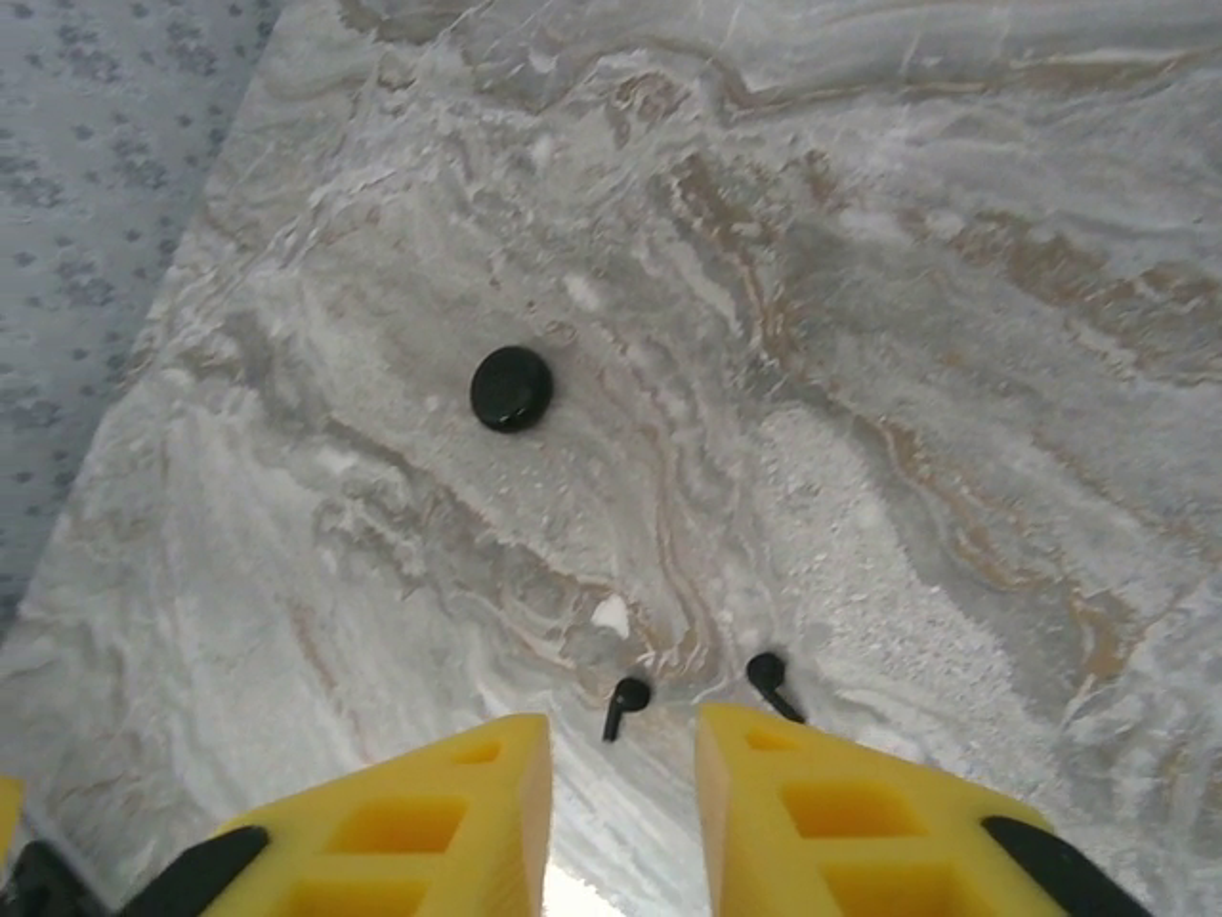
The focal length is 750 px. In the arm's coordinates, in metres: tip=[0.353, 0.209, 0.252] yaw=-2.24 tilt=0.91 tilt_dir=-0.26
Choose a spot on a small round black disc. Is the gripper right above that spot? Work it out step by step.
Small round black disc: at (510, 383)
Spot straight below the gripper: (893, 731)
Offset right in the picture ≈ -0.169 m
Offset up in the picture ≈ 0.176 m
Picture right, in the arm's axes = (cos(yaw), sin(yaw)) = (cos(-2.24), sin(-2.24)) = (-0.620, -0.784)
Picture up, in the arm's axes = (-sin(yaw), cos(yaw)) = (0.784, -0.620)
Move = offset right · picture right + offset up · picture up = -0.169 · (-0.620, -0.784) + 0.176 · (0.784, -0.620) = (0.243, 0.023) m
Goal = tip + move = (0.353, 0.209) + (0.243, 0.023) = (0.596, 0.232) m
Distance to move = √(0.243² + 0.023²) = 0.244 m
Lined up (within 0.02 m)? 0.244 ≥ 0.02, so no
